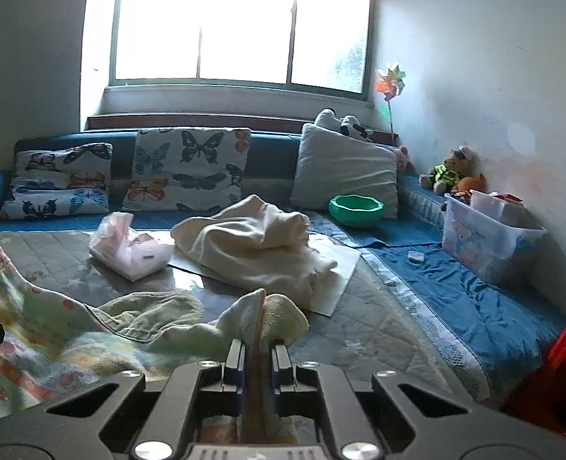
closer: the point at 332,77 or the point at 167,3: The point at 167,3
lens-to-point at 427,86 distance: 202 cm
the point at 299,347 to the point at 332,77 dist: 281 cm
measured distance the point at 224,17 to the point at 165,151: 144 cm
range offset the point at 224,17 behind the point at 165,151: 65 cm
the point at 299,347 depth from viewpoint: 35 cm
